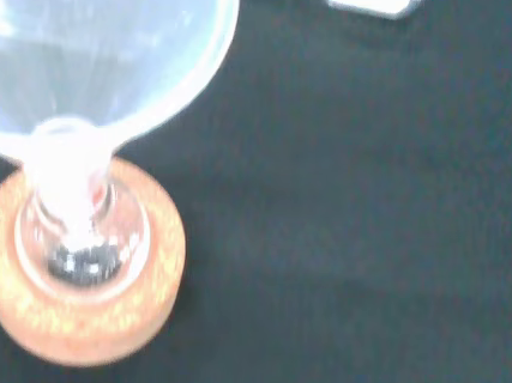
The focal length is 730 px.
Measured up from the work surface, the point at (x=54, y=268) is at 34 mm.
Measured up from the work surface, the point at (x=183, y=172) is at 0 mm.
